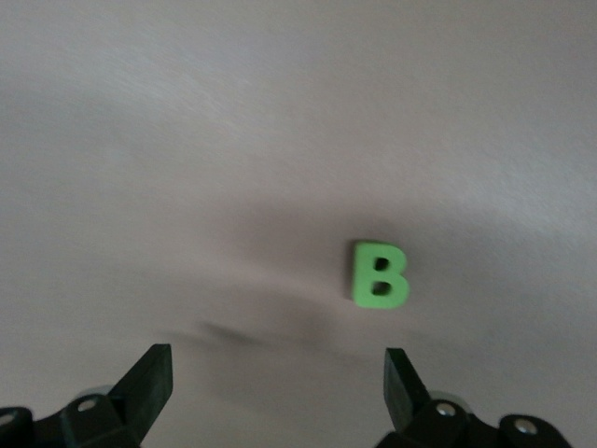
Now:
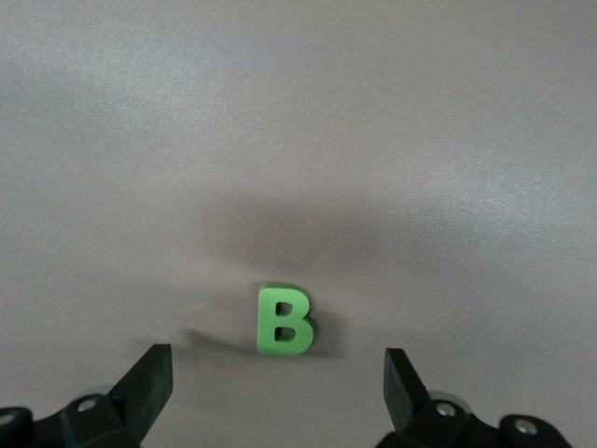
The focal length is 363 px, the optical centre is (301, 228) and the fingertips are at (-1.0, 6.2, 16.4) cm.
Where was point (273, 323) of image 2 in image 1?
[370, 277]
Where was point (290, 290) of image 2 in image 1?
[387, 247]
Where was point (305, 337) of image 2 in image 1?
[402, 293]
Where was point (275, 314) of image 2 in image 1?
[373, 268]
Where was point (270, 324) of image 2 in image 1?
[367, 278]
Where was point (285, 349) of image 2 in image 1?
[381, 304]
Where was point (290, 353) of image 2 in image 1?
[386, 307]
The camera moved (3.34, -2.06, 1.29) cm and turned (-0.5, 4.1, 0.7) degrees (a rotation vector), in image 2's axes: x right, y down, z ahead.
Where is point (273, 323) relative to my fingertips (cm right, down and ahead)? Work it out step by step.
Same point in image 1: (370, 277)
Lens distortion: small
Corrected for the turn = (370, 277) rotated by (0.5, -4.1, -0.7) degrees = (344, 273)
Parallax in x = 344 - 273 = 71 px
Pixels from centre = 344 - 301 = 43 px
Depth = (focal length * move right - pixels from centre * move ahead) / parallax = (363 * 3.34 - 43 * 1.29) / 71 = (1212.42 - 55.47) / 71 = 1156.95 / 71 = 16.3 cm
Right of the camera = (x - centre x) * depth / focal length = (273 - 301) * 16.3 / 363 = -1.3 cm
Down from the camera = (y - centre y) * depth / focal length = (323 - 228) * 16.3 / 363 = 4.3 cm
Offset = (right, down, depth) - fingertips = (-1.3, 4.3, 16.3) - (-1.0, 6.2, 16.4) = (-0.3, -1.9, -0.1) cm
Would closing now pinch that exact spot? no
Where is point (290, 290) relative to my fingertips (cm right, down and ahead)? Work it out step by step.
Same point in image 1: (387, 247)
Lens distortion: small
Corrected for the turn = (387, 247) rotated by (0.5, -4.1, -0.7) degrees = (360, 243)
Parallax in x = 360 - 290 = 70 px
Pixels from centre = 360 - 301 = 59 px
Depth = (focal length * move right - pixels from centre * move ahead) / parallax = (363 * 3.34 - 59 * 1.29) / 70 = (1212.42 - 76.11) / 70 = 1136.31 / 70 = 16.2 cm
Right of the camera = (x - centre x) * depth / focal length = (290 - 301) * 16.2 / 363 = -0.5 cm
Down from the camera = (y - centre y) * depth / focal length = (290 - 228) * 16.2 / 363 = 2.8 cm
Offset = (right, down, depth) - fingertips = (-0.5, 2.8, 16.2) - (-1.0, 6.2, 16.4) = (0.5, -3.4, -0.2) cm
Would closing now pinch that exact spot? no
